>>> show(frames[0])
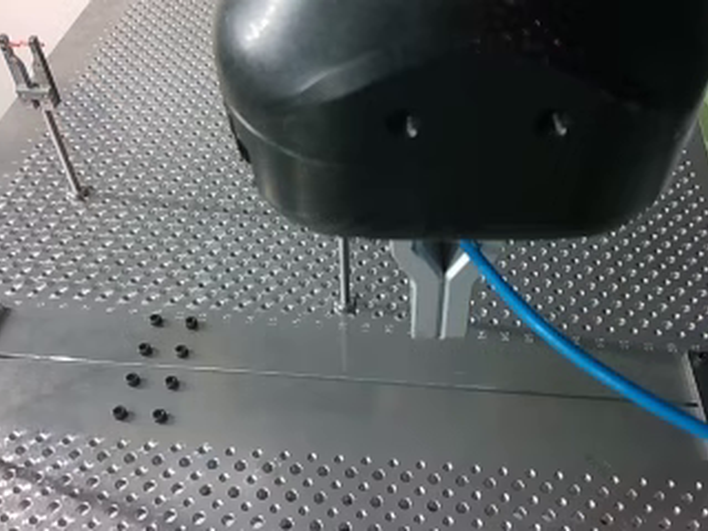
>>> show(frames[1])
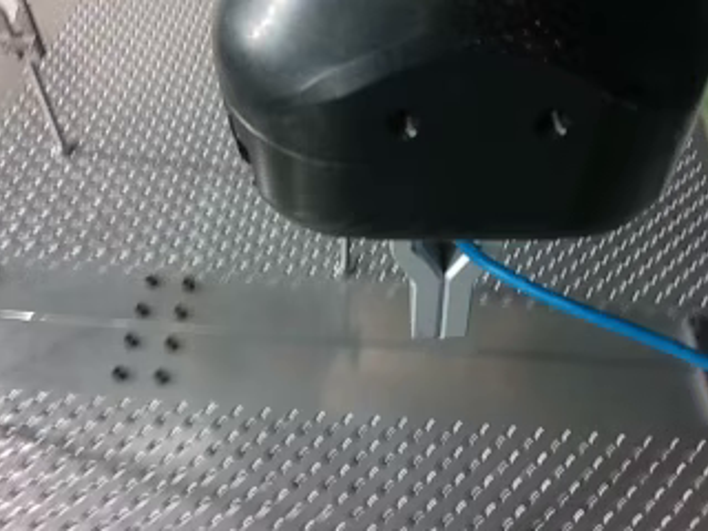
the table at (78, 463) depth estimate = 18 inches
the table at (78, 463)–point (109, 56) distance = 19 inches
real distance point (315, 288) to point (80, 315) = 7 inches
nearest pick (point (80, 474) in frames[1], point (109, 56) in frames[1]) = point (80, 474) in frames[1]
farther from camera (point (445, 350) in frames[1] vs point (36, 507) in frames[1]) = point (445, 350) in frames[1]
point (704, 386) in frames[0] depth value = 21 inches
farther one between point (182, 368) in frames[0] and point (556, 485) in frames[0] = point (182, 368) in frames[0]
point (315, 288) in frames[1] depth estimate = 22 inches
